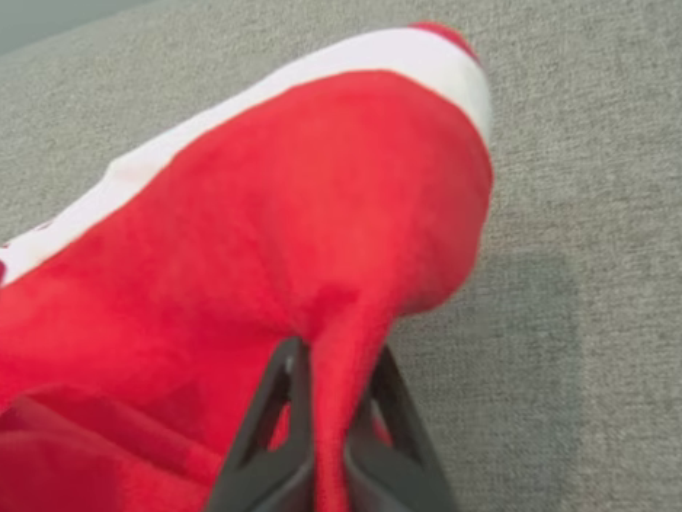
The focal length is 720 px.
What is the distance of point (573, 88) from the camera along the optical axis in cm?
19.5

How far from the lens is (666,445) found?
141 mm

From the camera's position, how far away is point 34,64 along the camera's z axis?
32.2cm

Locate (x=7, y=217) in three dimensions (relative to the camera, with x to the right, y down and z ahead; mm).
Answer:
(-121, -14, 260)

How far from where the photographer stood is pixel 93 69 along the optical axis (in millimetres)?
296

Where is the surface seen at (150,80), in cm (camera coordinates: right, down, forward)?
(-7.1, -6.5, 27.5)

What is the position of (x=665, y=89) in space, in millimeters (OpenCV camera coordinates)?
(78, -40, 184)

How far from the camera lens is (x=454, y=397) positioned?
0.160 meters

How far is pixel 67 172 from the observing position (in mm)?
261

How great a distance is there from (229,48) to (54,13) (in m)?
0.491

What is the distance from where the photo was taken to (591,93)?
191mm

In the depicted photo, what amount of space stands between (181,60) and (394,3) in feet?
0.271

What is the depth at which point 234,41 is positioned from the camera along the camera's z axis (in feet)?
0.879

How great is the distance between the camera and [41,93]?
0.303 meters
